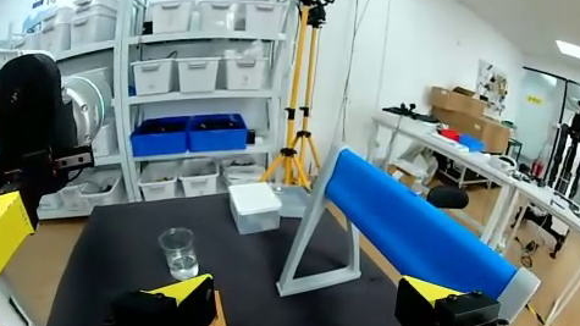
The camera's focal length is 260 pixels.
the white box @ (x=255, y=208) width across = 119 millimetres
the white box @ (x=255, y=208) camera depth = 576 millimetres
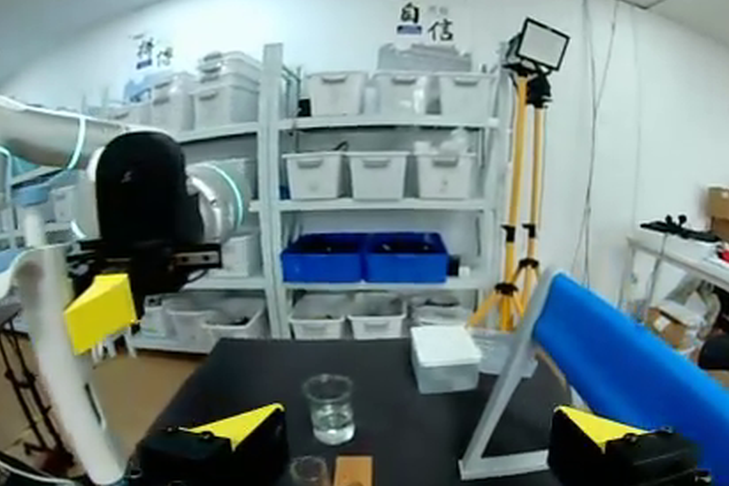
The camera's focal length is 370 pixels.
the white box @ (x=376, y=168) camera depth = 1689 millimetres
